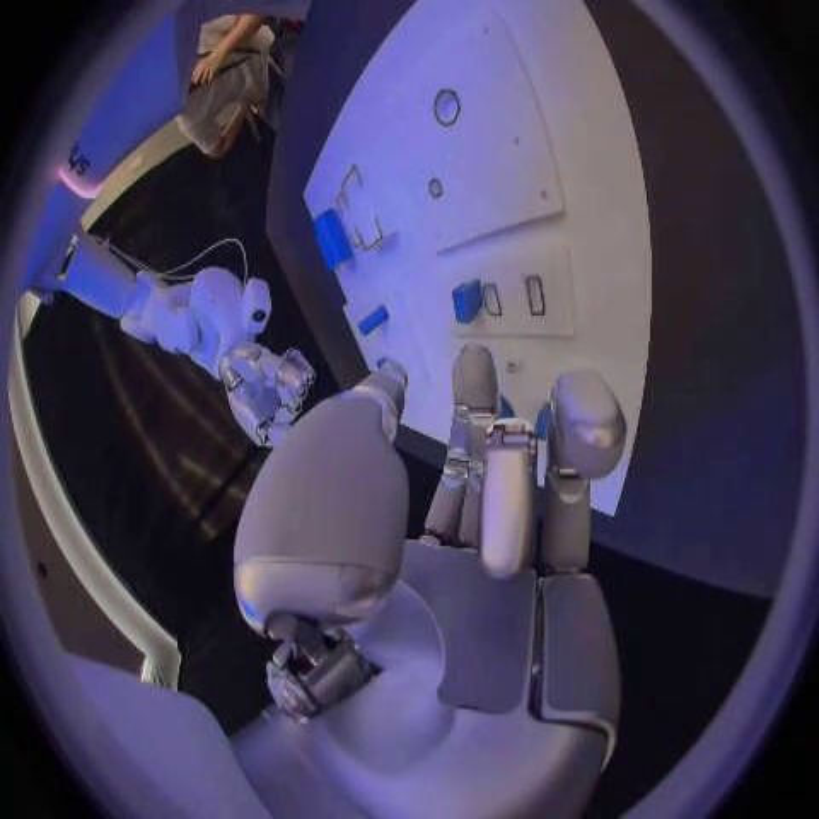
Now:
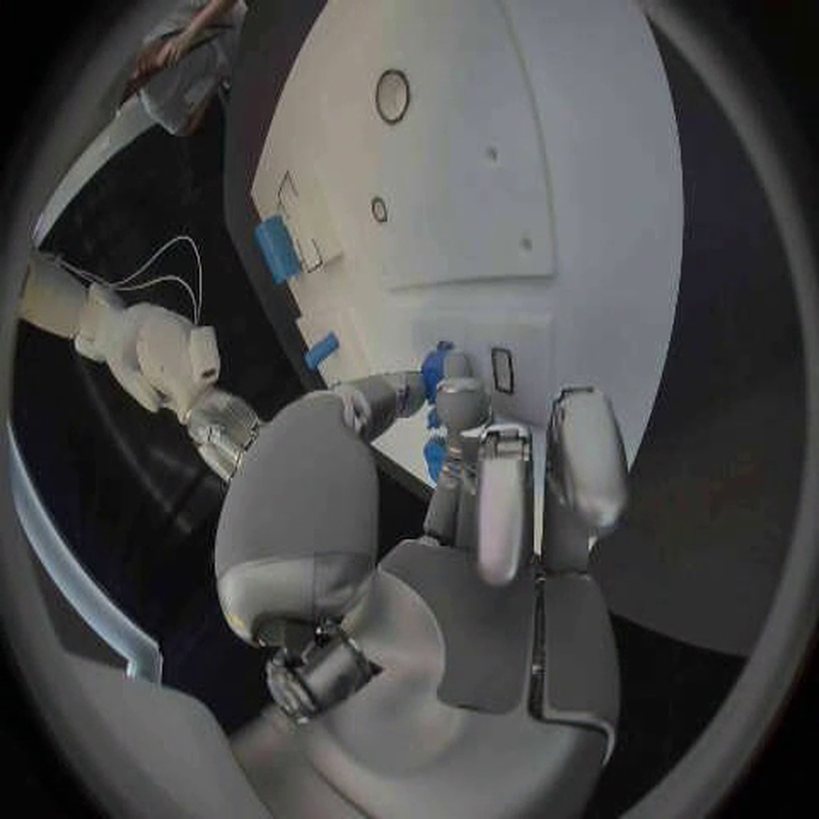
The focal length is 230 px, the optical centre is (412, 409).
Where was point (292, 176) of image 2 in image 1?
[359, 168]
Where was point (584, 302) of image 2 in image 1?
[585, 229]
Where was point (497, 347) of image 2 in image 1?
[530, 275]
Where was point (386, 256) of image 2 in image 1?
[439, 223]
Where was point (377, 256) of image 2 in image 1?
[432, 225]
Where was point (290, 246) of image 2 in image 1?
[343, 234]
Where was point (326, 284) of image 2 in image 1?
[379, 261]
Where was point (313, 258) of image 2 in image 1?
[372, 236]
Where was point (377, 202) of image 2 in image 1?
[434, 182]
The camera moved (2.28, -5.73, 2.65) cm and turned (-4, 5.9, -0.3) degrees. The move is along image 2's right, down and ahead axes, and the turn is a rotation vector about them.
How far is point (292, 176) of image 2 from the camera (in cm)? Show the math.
Match in image 1: (359, 168)
Lens distortion: too large to triangulate
Depth by eye ≈ 12.9 cm
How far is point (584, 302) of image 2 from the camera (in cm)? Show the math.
Match in image 1: (585, 229)
Lens distortion: too large to triangulate
Depth by eye ≈ 7.5 cm
